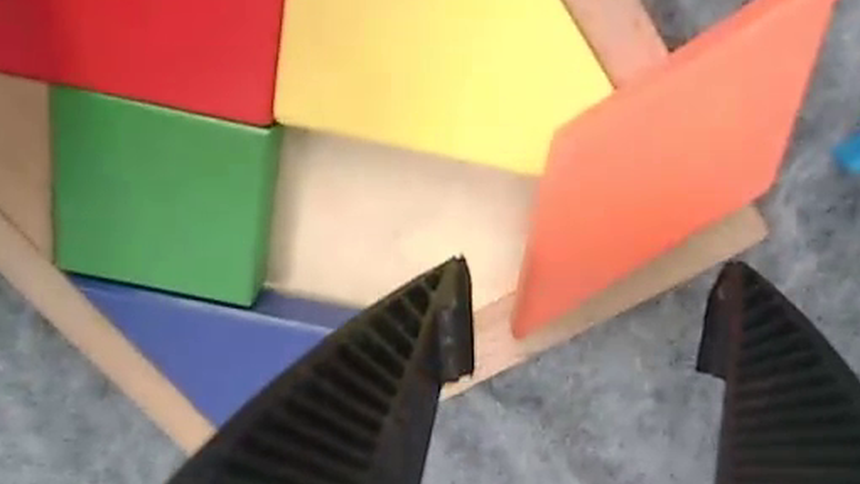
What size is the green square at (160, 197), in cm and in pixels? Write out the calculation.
True size ≈ 4.1 cm
Edges: (53, 178), (270, 218)
Apparent size = √((270 - 53)² + (218 - 178)²) = 221 px
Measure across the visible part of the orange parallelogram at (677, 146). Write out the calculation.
True size ≈ 3.2 cm
Edges: (633, 77), (723, 217)
Apparent size = √((723 - 633)² + (217 - 77)²) = 166 px
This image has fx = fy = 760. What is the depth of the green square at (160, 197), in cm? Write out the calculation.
Distance = focal length × true size / apparent size = 760 × 4.1 / 221 = 14.1 cm
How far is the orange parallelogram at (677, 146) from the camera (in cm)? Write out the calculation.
Distance = focal length × true size / apparent size = 760 × 3.2 / 166 = 14.7 cm
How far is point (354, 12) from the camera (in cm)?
13.4
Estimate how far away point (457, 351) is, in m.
0.12
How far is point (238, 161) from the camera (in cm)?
14.6
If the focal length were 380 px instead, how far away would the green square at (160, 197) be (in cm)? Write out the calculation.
Distance = focal length × true size / apparent size = 380 × 4.1 / 221 = 7.0 cm
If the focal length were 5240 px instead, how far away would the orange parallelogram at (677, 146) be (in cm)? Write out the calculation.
Distance = focal length × true size / apparent size = 5240 × 3.2 / 166 = 101.0 cm
